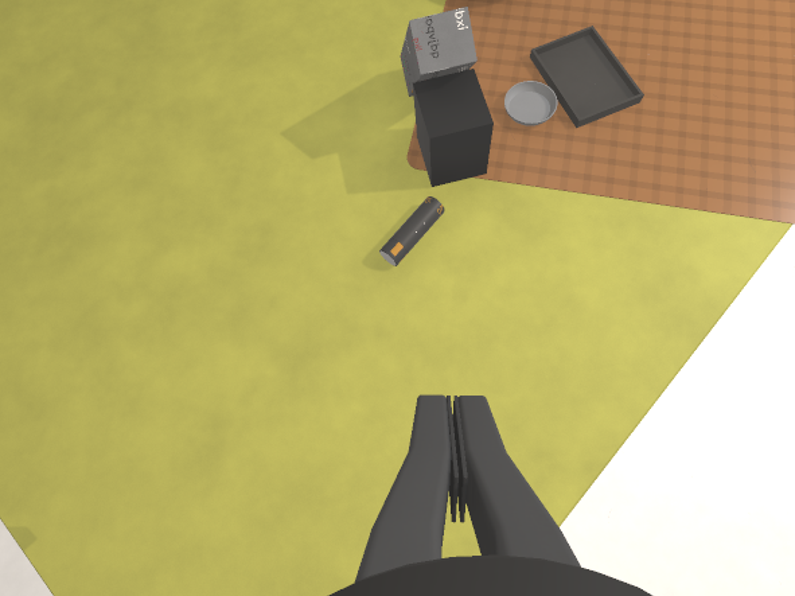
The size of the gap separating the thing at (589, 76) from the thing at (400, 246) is 0.161m.
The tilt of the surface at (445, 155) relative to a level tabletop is 90 deg.
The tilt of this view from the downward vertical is 20 deg.
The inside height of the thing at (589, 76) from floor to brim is 0.008m.
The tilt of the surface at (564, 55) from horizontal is 0 deg.
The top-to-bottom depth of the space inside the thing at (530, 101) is 0.009m.
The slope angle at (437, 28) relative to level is 35 deg.
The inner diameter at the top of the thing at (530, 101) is 0.050m.
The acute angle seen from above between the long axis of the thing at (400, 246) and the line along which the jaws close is 52 deg.
